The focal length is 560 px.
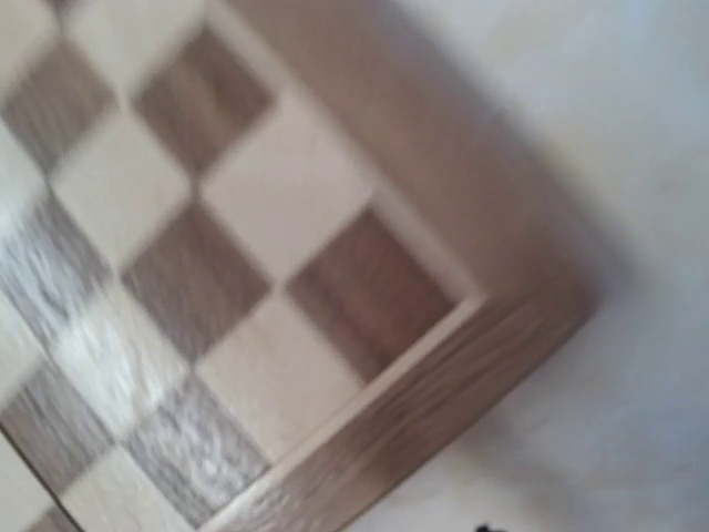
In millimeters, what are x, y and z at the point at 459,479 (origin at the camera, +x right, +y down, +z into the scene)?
(31, 60, 153)

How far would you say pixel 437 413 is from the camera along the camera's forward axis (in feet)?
0.418

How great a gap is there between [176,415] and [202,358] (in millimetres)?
17

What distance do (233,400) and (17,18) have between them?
0.120 metres

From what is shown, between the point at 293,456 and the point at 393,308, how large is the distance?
0.143ft

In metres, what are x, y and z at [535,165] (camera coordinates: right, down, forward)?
(0.049, -0.027, 0.145)

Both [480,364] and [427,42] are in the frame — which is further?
[427,42]

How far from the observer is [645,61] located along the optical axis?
0.138 meters

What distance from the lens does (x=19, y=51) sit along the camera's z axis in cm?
13.7

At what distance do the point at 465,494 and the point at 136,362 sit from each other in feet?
0.318

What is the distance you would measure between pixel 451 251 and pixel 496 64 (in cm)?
5.7

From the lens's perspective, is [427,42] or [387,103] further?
[427,42]

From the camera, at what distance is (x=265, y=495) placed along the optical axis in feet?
0.438

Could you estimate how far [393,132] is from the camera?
125 millimetres

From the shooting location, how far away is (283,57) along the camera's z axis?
0.127m

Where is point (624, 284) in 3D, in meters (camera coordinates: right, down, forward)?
(0.074, 0.005, 0.143)

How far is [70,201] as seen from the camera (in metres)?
0.136

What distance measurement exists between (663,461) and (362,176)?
4.59 inches

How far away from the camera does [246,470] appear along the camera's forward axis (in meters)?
0.134

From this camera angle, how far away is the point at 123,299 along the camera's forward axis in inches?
5.34
